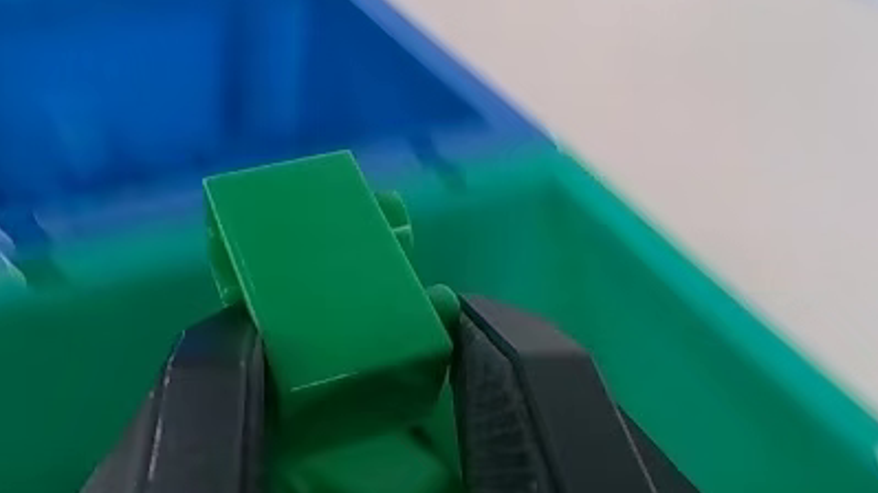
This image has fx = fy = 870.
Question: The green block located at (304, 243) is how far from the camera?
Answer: 9.6 centimetres

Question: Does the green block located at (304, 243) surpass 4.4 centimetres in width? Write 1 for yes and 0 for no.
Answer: 0

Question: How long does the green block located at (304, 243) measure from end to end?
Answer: 3.3 centimetres

